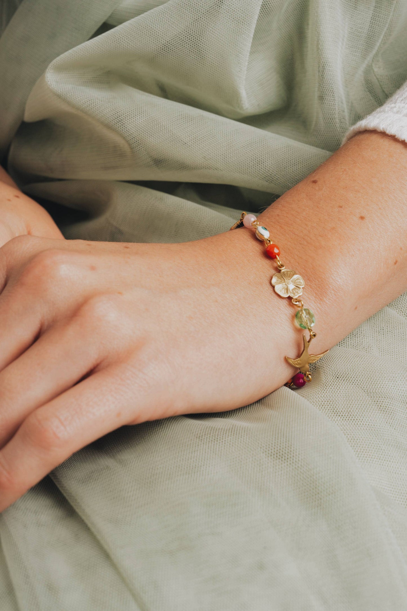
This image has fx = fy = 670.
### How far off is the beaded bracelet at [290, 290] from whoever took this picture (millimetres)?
Approximately 223 mm

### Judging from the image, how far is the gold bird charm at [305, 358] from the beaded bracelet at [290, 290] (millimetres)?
Approximately 23 mm

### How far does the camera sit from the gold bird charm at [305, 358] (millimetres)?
Approximately 220 mm

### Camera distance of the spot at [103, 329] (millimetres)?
Approximately 197 mm

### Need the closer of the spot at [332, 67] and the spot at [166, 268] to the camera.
The spot at [166, 268]

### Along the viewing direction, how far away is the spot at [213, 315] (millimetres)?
Approximately 212 mm

